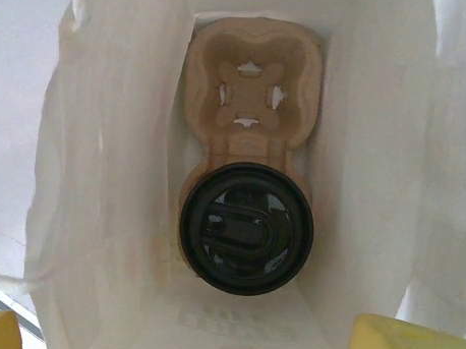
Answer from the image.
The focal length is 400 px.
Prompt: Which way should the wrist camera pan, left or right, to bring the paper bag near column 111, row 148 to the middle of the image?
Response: left

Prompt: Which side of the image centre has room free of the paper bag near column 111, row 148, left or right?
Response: right

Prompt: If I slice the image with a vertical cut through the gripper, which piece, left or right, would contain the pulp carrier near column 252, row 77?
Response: right

